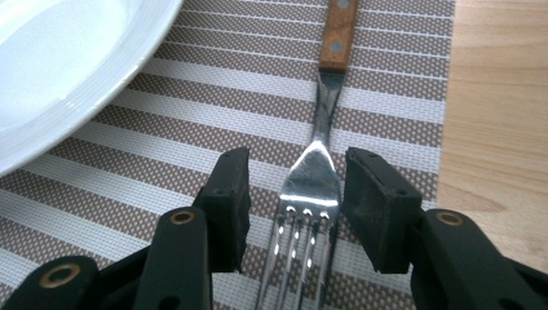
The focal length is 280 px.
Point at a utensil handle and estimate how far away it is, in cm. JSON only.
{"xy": [337, 31], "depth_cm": 13.3}
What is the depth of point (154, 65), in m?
0.15
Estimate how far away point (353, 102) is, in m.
0.13
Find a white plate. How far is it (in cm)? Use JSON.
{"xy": [79, 44], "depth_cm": 16.2}
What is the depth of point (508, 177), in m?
0.10
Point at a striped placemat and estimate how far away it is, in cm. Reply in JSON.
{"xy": [220, 97], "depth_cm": 13.9}
